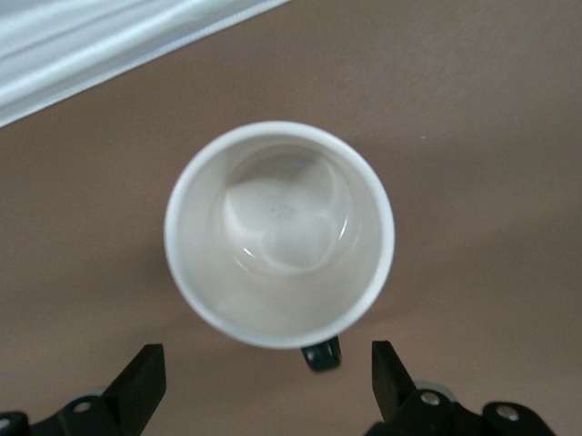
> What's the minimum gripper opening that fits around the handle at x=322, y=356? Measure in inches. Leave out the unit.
0.5
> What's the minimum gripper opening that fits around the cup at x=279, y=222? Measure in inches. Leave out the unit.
5.6
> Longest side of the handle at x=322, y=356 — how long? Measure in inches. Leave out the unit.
0.8
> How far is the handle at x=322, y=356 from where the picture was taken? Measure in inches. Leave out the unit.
7.5
